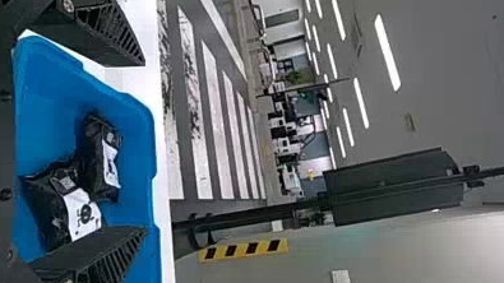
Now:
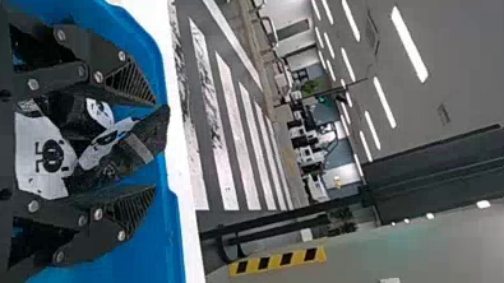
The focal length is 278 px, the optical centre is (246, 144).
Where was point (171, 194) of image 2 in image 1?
[156, 228]
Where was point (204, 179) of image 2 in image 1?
[181, 169]
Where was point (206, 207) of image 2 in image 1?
[181, 196]
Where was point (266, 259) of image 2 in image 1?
[233, 247]
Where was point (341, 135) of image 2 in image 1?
[319, 129]
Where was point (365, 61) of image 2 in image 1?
[348, 61]
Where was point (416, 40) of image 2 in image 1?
[394, 49]
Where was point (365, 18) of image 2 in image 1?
[351, 19]
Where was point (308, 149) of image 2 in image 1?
[285, 140]
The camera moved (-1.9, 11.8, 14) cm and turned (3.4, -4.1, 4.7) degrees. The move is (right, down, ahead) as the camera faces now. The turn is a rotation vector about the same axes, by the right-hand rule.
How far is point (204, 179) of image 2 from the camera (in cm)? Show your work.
In image 1: (181, 169)
Lens distortion: small
Without the rotation = (181, 169) rotated by (-3.4, 4.1, -4.7) degrees = (204, 190)
Disparity in y = 190 - 179 = 11 px
Pixels from centre = 190 - 144 = 46 px
Depth = (focal length * move down - pixels from centre * move ahead) / disparity = (278 * 11.8 - 46 * 14) / 11 = (3280.4 - 644) / 11 = 2636.4 / 11 = 239.7 cm
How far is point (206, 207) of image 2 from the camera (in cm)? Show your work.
In image 1: (181, 196)
Lens distortion: small
Without the rotation = (181, 196) rotated by (-3.4, 4.1, -4.7) degrees = (206, 217)
Disparity in y = 217 - 207 = 10 px
Pixels from centre = 217 - 144 = 73 px
Depth = (focal length * move down - pixels from centre * move ahead) / disparity = (278 * 11.8 - 73 * 14) / 10 = (3280.4 - 1022) / 10 = 2258.4 / 10 = 225.8 cm
